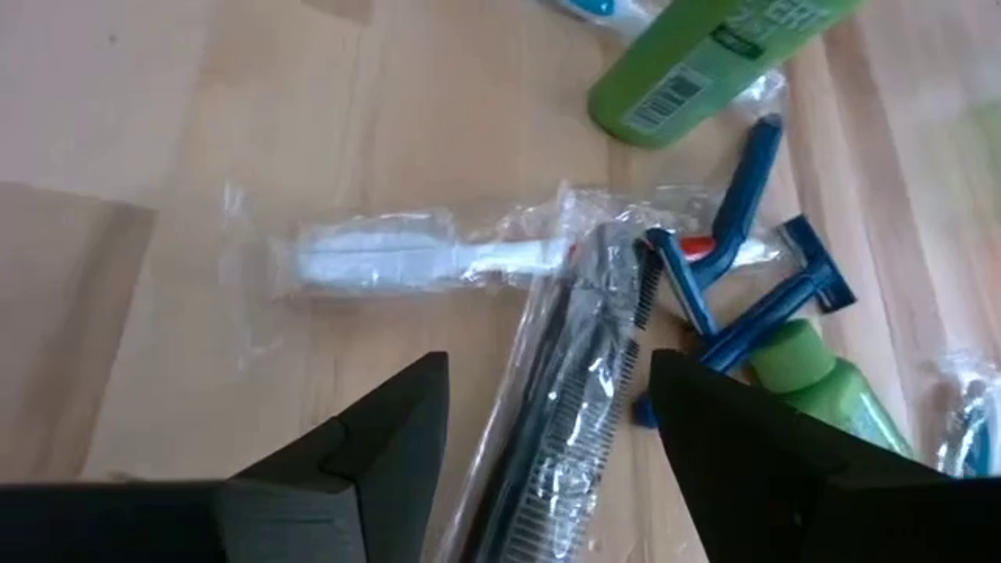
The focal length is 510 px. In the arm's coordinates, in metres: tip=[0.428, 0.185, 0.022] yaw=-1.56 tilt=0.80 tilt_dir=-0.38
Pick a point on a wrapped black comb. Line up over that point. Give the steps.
Wrapped black comb: at (571, 390)
Where the gripper would land: (514, 385)
Gap right in the image ≈ 0.012 m
Gap up in the image ≈ -0.002 m
Image right, in the arm's axes = (cos(yaw), sin(yaw)) = (cos(-1.56), sin(-1.56)) = (0.011, -1.000)
Image up, in the arm's axes = (-sin(yaw), cos(yaw)) = (1.000, 0.011)
Move = gap right × image right + gap up × image up = 0.012 × (0.011, -1.000) + (-0.002) × (1.000, 0.011) = (-0.002, -0.012) m
Goal = tip + move = (0.428, 0.185) + (-0.002, -0.012) = (0.426, 0.173) m
Length of the move = √((-0.002)² + (-0.012)²) = 0.012 m
Lined up already (within 0.02 m)? 0.012 < 0.02, so yes
